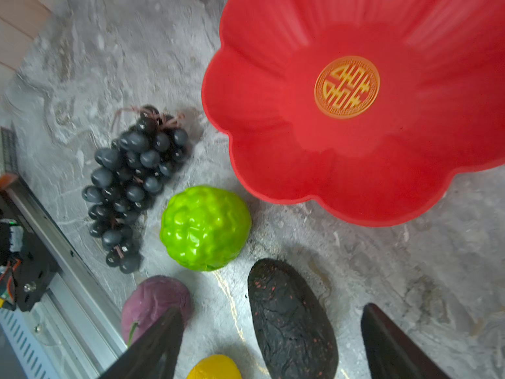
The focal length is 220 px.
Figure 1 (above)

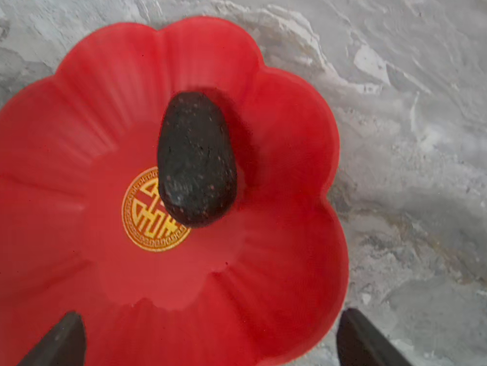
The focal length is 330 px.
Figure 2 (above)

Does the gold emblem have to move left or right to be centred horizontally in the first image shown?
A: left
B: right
A: left
